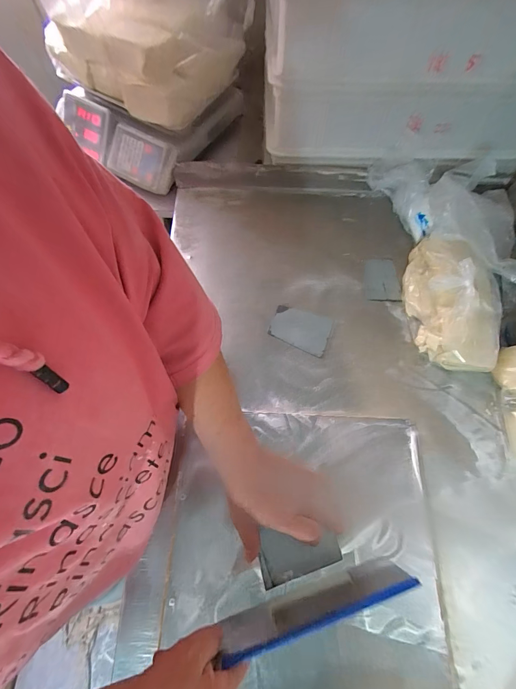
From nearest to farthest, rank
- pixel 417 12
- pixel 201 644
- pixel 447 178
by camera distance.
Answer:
pixel 201 644 → pixel 417 12 → pixel 447 178

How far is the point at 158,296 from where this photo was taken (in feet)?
0.90

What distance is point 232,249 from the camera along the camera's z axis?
0.61 m

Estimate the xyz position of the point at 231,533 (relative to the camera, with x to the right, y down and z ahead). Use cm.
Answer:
(-3.5, 25.5, 42.4)

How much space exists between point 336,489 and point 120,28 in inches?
29.44

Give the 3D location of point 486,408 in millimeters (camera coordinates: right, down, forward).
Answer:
(374, 104, 514)

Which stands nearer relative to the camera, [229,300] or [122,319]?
[122,319]

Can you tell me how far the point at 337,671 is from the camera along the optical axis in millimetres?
376

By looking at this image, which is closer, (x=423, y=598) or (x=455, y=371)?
(x=423, y=598)

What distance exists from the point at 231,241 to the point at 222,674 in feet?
1.98

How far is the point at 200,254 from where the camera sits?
1.956 ft

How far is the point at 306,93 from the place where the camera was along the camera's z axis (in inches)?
18.93

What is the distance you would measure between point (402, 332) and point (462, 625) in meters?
0.42

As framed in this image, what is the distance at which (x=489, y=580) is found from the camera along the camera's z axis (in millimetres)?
430

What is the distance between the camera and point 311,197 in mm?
677

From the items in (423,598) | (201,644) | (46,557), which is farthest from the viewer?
(423,598)

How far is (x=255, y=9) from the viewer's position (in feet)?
1.61

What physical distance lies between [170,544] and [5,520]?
32.2 centimetres

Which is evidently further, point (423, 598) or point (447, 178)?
point (447, 178)

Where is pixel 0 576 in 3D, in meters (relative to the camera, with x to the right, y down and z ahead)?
(-0.135, 0.121, 0.165)

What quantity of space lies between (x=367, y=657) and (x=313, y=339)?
0.42 metres

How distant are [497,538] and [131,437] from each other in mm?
526

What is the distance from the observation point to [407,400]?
507mm
